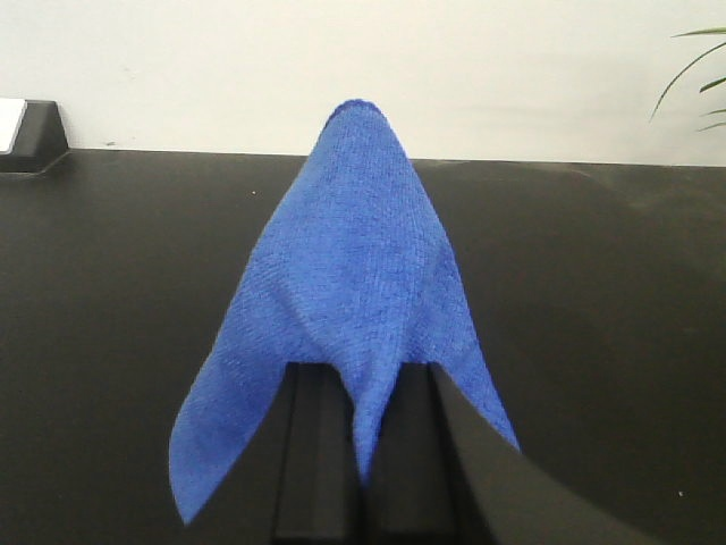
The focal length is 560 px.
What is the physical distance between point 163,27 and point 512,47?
45.0 centimetres

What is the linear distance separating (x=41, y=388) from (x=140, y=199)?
0.314m

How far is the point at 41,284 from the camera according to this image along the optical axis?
52.1 centimetres

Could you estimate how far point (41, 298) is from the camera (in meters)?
0.504

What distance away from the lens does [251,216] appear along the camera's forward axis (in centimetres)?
64.9

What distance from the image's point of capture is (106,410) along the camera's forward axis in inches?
15.53

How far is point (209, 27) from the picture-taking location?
723 mm

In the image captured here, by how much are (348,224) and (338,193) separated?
0.41 inches

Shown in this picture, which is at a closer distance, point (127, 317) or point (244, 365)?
point (244, 365)

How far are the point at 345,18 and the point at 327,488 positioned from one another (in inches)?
28.42

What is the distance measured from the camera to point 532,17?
0.721 metres

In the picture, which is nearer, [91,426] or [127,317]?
[91,426]

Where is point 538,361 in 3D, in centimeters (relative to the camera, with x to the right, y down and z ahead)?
(14.2, 8.7, 45.7)

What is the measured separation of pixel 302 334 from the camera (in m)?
0.115

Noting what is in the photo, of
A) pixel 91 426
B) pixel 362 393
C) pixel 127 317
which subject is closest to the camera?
pixel 362 393

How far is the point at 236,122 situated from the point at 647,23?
1.828 ft

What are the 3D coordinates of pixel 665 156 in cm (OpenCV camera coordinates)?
(44.4, -14.4, 83.2)

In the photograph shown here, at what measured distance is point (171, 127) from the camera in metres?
0.795

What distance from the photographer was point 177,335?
467 mm

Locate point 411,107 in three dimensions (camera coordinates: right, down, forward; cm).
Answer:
(6.8, -20.4, 78.1)

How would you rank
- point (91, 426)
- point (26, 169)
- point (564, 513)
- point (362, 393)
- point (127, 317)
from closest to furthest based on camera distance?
point (564, 513) → point (362, 393) → point (91, 426) → point (127, 317) → point (26, 169)

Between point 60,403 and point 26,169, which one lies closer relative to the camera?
point 60,403

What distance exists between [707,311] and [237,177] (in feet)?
1.806
